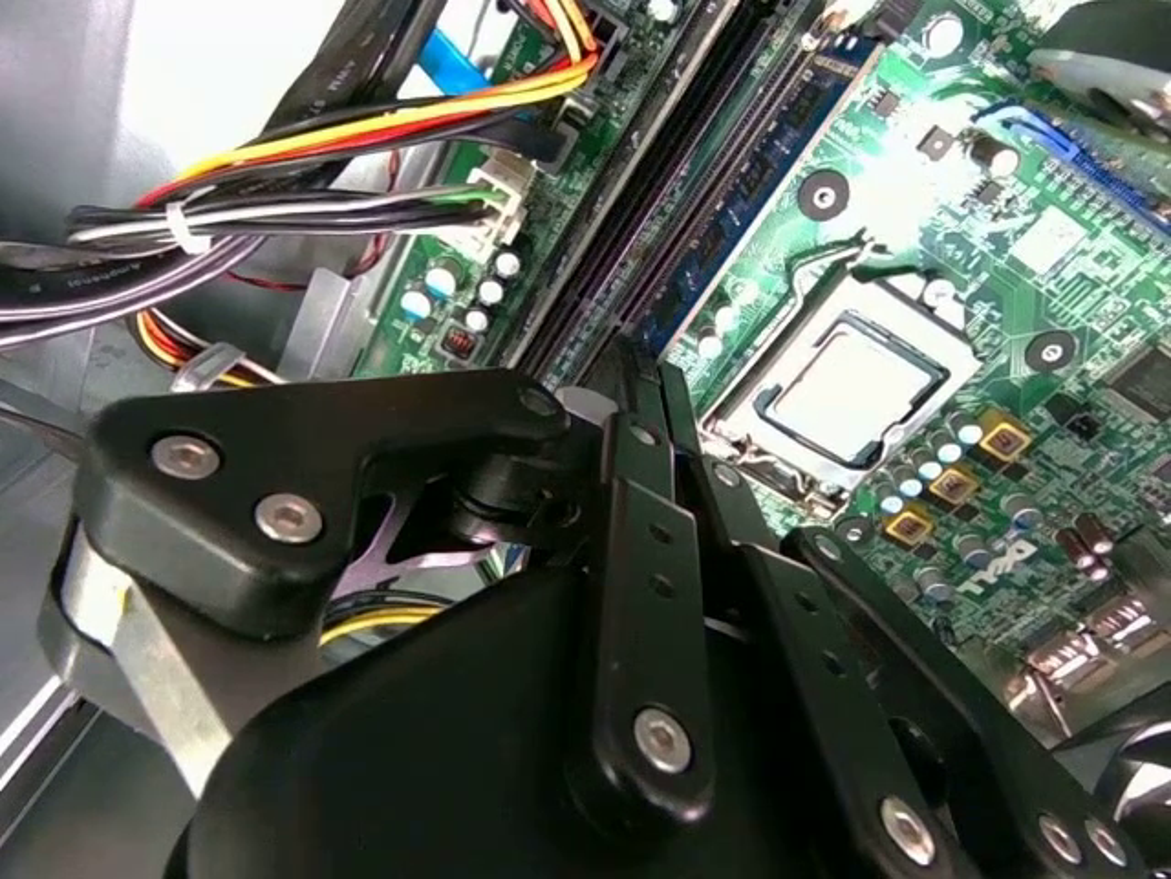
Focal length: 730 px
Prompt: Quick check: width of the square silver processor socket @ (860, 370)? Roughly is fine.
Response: My estimate is 2 inches.

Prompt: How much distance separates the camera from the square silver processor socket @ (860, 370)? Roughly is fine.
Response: Roughly 7 inches from the viewpoint.

